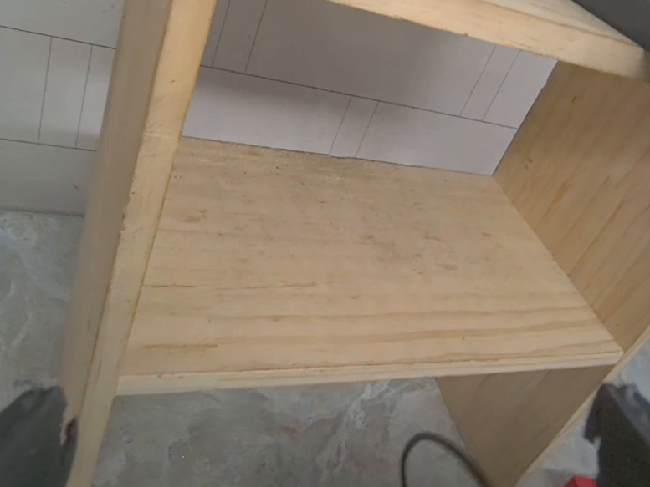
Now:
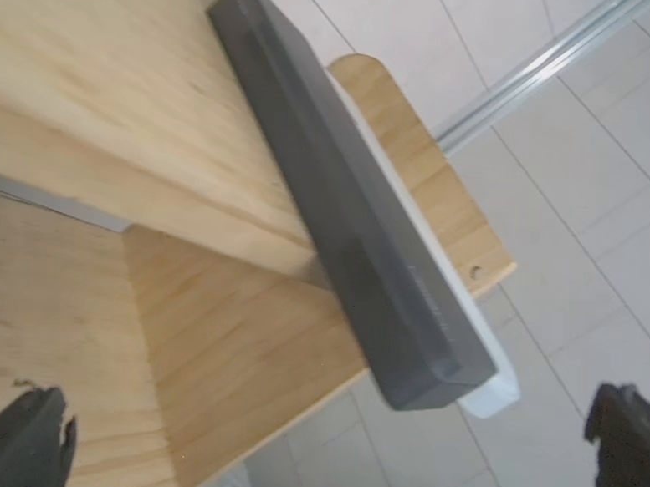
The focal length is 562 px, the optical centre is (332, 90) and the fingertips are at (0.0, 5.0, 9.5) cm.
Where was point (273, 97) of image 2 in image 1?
out of view
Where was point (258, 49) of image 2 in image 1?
out of view
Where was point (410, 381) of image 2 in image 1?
out of view
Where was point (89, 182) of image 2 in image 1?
[471, 19]
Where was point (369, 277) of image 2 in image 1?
out of view
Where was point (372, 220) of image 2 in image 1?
out of view
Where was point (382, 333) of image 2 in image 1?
out of view
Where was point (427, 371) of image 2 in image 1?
out of view
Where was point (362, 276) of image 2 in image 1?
out of view
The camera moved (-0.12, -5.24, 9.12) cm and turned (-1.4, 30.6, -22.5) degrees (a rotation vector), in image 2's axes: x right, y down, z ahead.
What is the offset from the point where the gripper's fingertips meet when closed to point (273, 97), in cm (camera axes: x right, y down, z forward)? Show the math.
In image 1: out of view, so can't triangulate
Depth ≈ 24.1 cm
Right of the camera = (x - centre x) × depth / focal length = (273 - 332) × 24.1 / 562 = -2.5 cm
Down from the camera = (y - centre y) × depth / focal length = (97 - 90) × 24.1 / 562 = 0.3 cm
Offset = (right, down, depth) - fingertips = (-2.5, 0.3, 24.1) - (0.0, 5.0, 9.5) = (-2.5, -4.7, 14.6) cm
If I closed now, would that point be between the fingertips? no
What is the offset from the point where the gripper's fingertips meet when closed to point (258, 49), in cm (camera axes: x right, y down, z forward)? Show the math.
In image 1: out of view, so can't triangulate
Depth ≈ 25.3 cm
Right of the camera = (x - centre x) × depth / focal length = (258 - 332) × 25.3 / 562 = -3.3 cm
Down from the camera = (y - centre y) × depth / focal length = (49 - 90) × 25.3 / 562 = -1.8 cm
Offset = (right, down, depth) - fingertips = (-3.3, -1.8, 25.3) - (0.0, 5.0, 9.5) = (-3.3, -6.8, 15.8) cm
If I closed now, would that point be between the fingertips? no
